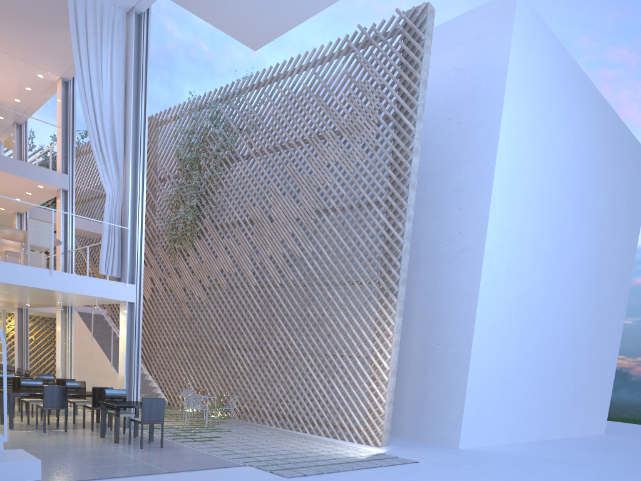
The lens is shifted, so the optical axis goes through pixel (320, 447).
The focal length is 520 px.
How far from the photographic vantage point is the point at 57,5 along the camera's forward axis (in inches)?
180

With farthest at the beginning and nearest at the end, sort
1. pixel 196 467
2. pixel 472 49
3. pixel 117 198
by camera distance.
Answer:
pixel 472 49 → pixel 117 198 → pixel 196 467

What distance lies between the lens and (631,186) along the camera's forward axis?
8.10 metres

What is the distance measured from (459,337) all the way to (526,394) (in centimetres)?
165

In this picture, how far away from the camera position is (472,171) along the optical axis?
217 inches

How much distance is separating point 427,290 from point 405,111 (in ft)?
5.93

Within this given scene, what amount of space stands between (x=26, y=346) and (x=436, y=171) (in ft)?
20.4

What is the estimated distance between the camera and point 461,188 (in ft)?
18.5

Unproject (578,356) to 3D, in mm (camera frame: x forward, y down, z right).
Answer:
(7794, -1386, 3907)

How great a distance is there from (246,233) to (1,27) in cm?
294

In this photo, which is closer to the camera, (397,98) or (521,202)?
(397,98)

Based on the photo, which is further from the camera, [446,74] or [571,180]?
[571,180]

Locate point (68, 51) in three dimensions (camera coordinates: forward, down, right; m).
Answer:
(5.29, -4.06, -2.59)

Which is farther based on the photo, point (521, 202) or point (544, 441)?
point (544, 441)

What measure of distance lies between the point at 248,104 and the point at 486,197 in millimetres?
3081

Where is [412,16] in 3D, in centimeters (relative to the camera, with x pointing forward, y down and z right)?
(487, -408, 87)

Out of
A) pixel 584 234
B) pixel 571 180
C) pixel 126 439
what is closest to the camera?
pixel 126 439

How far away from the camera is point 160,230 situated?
759 cm

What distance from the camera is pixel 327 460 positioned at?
14.2 feet

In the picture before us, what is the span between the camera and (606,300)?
26.9 feet

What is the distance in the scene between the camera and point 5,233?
4.64m

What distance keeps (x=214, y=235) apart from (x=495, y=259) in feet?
11.6

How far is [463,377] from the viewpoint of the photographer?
5.73 meters
